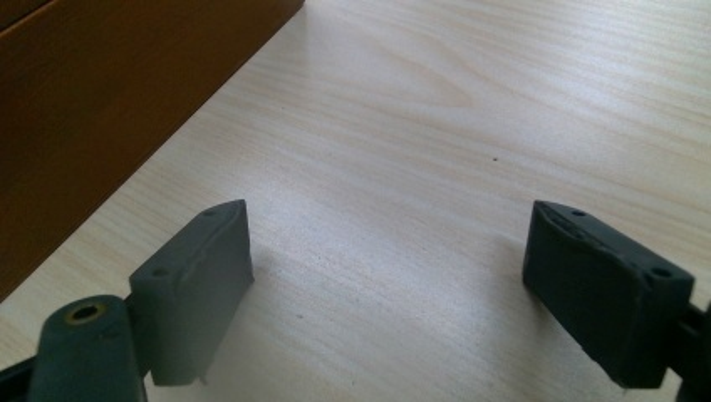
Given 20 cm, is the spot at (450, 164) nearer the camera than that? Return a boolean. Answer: True
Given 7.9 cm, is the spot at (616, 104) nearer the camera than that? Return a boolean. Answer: False
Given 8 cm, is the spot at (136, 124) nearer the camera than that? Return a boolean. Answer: False
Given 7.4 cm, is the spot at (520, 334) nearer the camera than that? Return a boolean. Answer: False
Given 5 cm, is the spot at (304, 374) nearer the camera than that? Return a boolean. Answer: False
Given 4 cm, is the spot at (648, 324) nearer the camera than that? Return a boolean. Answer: False
